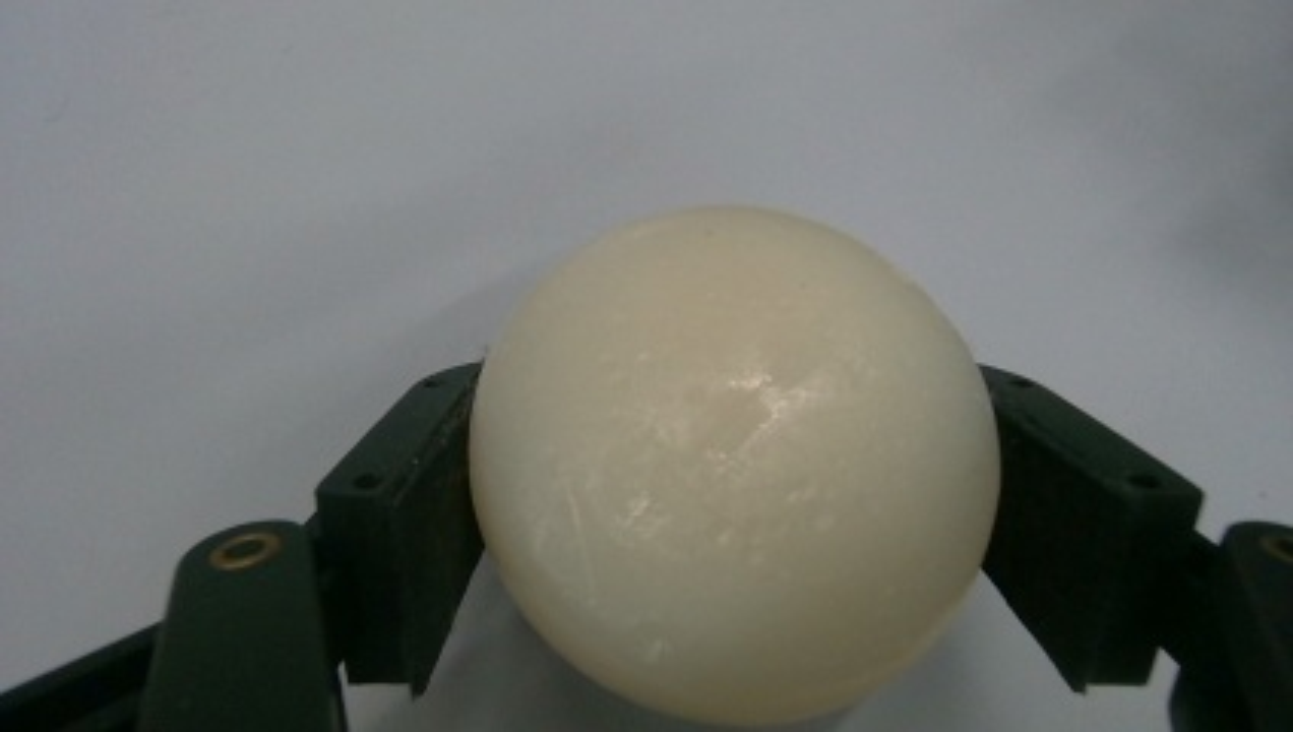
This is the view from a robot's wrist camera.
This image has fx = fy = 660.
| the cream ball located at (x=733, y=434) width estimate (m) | 0.060 |
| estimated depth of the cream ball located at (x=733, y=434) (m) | 0.069 |
